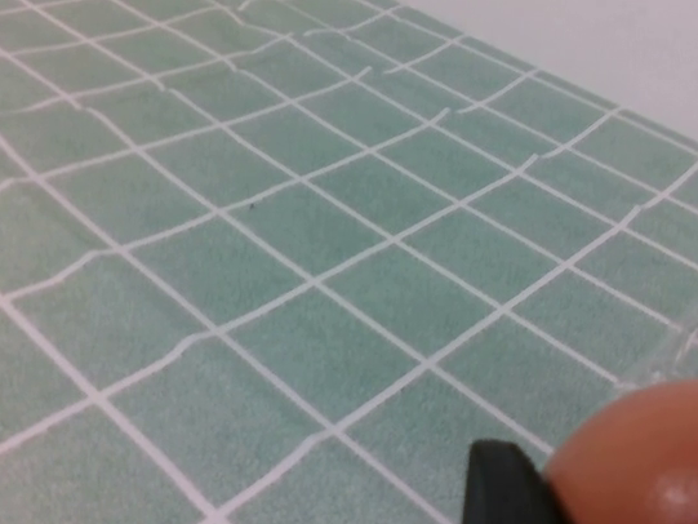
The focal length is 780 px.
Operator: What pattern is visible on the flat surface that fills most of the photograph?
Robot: The surface bears a grid of pale lines, some of which appear bent or offset.
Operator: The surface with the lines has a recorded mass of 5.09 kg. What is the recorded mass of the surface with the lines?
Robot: The recorded mass of the surface is 5.09 kg.
Operator: Determine whether the surface at (40, 143) is located at a distance greater than 53 cm from the camera. Write 1 for yes and 0 for no.
Robot: 0
Operator: how far the surface at (65, 106) from the point near (667, 484)
Robot: 28.4 cm
Operator: Which would the camera see as farther away: the point near (667, 484) or the surface at (327, 346)?
Robot: the surface at (327, 346)
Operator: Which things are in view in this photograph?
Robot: A gridded surface, a pale area beyond it, a rounded object, a dark object and part of a translucent object are in view.
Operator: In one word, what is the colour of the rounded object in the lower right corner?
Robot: Orange
